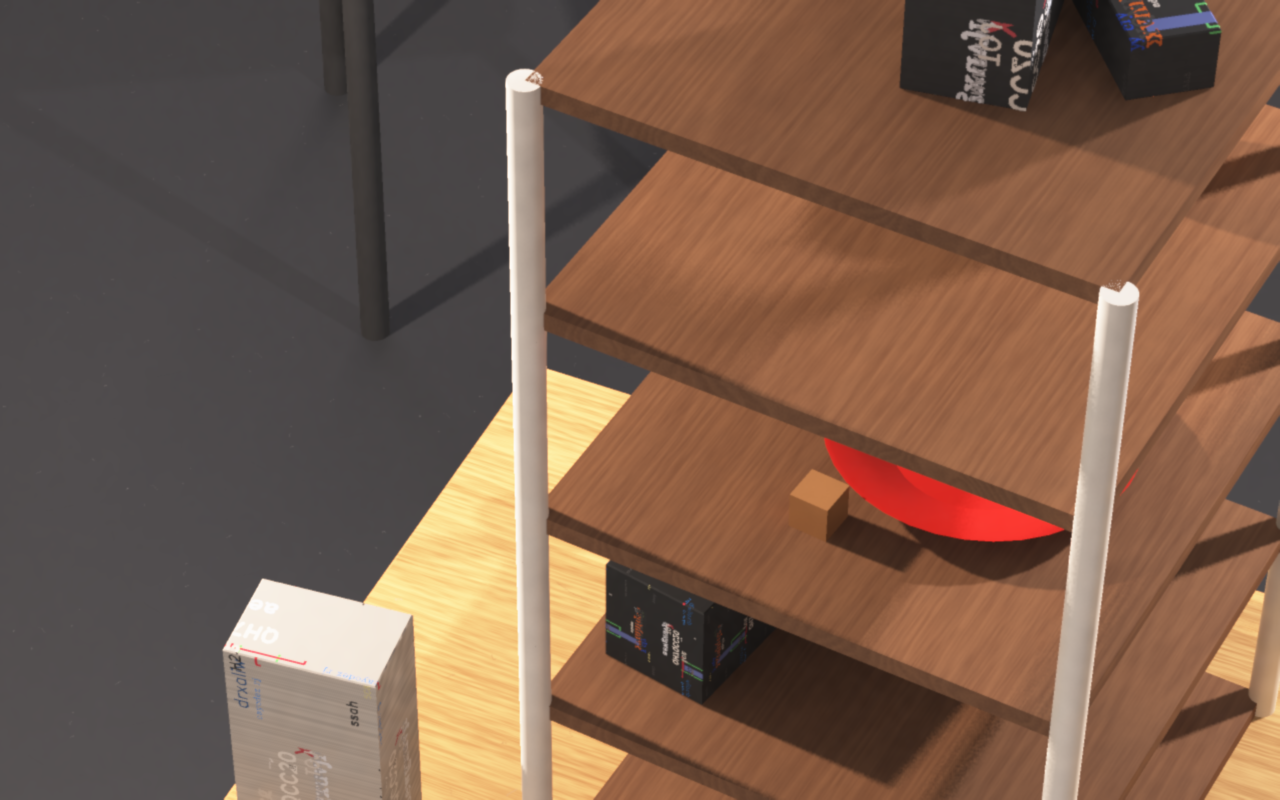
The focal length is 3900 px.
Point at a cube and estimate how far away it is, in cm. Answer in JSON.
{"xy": [818, 505], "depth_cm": 205.3}
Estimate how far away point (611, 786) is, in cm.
232.8
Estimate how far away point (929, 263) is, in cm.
200.9
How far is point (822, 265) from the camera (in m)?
2.007
